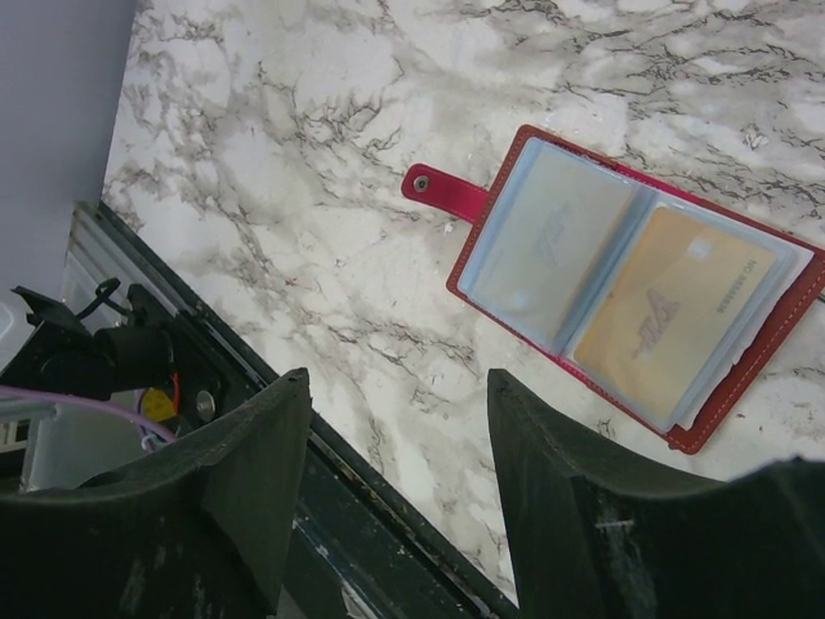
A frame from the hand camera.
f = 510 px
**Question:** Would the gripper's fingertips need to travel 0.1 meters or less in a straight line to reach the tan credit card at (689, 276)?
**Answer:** Nope

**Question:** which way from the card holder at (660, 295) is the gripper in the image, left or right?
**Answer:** left

